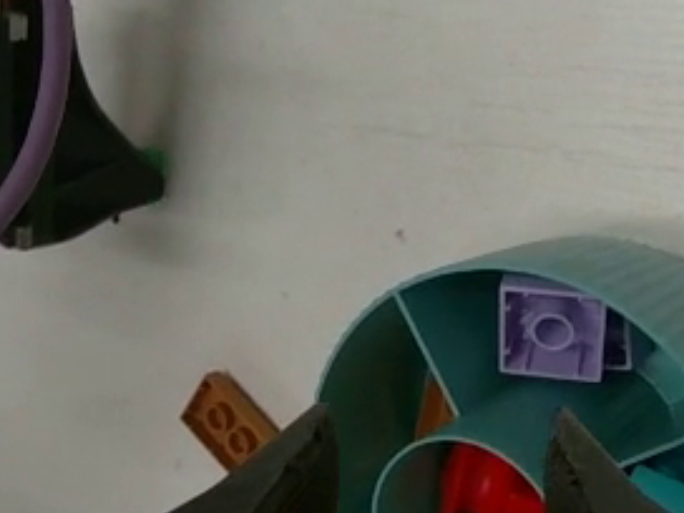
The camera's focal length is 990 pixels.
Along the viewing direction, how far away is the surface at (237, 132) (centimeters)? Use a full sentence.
The surface at (237, 132) is at a depth of 45.3 cm.
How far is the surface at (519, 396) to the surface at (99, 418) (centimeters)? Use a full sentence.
As the crow flies, the surface at (519, 396) to the surface at (99, 418) is 31.2 cm.
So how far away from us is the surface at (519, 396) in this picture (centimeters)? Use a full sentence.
The surface at (519, 396) has a depth from the camera of 29.4 cm.
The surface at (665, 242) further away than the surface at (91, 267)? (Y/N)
N
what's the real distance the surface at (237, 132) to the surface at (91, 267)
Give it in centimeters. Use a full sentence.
The distance from the surface at (237, 132) to the surface at (91, 267) is 12.6 cm.
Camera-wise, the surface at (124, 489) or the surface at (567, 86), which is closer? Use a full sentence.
Depth-wise, of the surface at (124, 489) and the surface at (567, 86), the nearer is the surface at (567, 86).
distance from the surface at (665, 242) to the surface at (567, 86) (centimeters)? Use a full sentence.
The Euclidean distance from the surface at (665, 242) to the surface at (567, 86) measures 6.7 cm.
